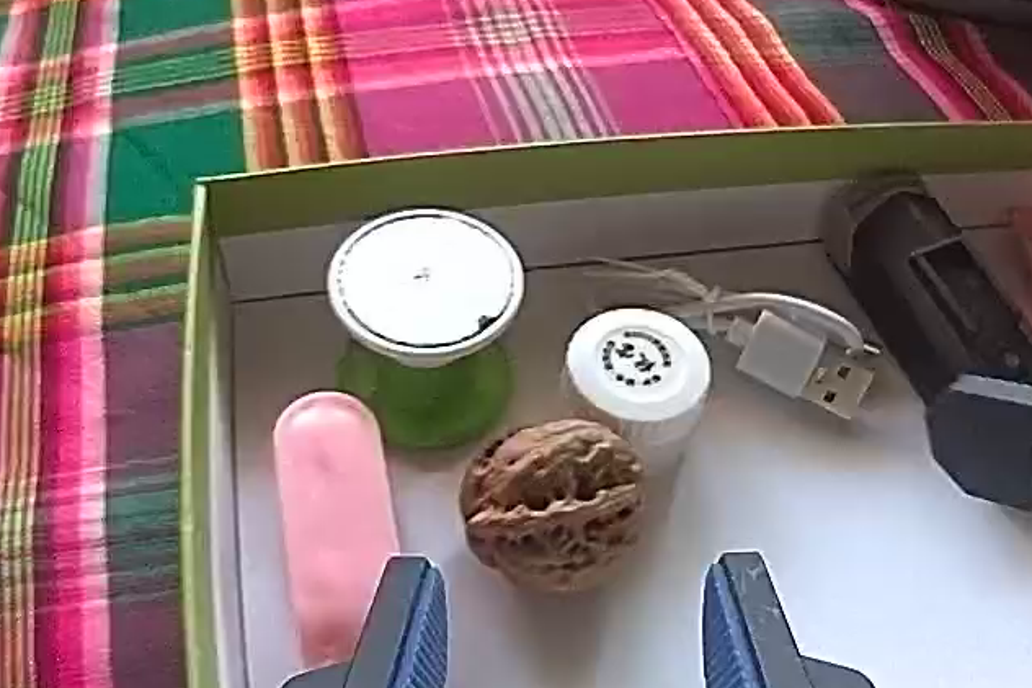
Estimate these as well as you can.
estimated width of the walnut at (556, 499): 3.0 cm
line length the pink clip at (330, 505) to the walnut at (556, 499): 3.5 cm
